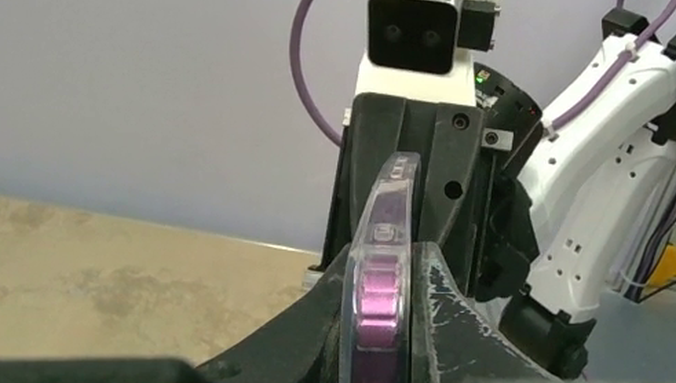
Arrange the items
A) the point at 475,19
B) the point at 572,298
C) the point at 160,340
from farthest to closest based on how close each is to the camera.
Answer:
the point at 160,340 > the point at 572,298 > the point at 475,19

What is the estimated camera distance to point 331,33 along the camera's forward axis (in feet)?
2.466

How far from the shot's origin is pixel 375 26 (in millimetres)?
268

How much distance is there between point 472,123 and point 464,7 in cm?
5.3

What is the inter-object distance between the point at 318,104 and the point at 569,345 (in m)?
0.436

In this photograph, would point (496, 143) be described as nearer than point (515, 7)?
Yes

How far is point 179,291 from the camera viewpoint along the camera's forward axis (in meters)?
0.725

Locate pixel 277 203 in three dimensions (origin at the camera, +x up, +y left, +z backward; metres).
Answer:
(-0.015, 0.083, -0.870)

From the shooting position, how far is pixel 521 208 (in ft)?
1.252

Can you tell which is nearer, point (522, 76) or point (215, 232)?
point (522, 76)

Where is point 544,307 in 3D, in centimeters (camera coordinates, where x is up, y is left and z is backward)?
(-11.4, -20.2, -56.2)

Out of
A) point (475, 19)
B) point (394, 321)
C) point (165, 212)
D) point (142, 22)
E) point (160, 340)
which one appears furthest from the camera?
point (165, 212)

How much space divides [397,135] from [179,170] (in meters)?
0.647

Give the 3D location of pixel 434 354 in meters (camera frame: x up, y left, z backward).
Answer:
(-0.023, -0.014, -0.082)

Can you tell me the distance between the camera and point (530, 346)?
56.8 centimetres

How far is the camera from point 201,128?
2.707 feet

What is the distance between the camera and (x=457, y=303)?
10.4 centimetres

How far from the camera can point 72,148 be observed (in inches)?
33.48

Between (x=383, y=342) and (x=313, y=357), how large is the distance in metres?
0.012

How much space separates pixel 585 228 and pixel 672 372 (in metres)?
0.361

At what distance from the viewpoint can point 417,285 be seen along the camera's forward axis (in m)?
0.114

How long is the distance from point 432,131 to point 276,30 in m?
0.545

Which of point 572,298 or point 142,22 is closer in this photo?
point 572,298
